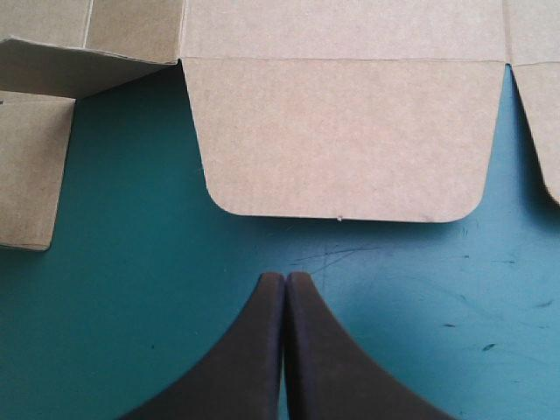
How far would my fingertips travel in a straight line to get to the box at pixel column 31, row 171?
23.7 centimeters
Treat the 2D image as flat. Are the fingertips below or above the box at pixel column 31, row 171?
below
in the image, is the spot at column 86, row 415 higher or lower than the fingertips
lower
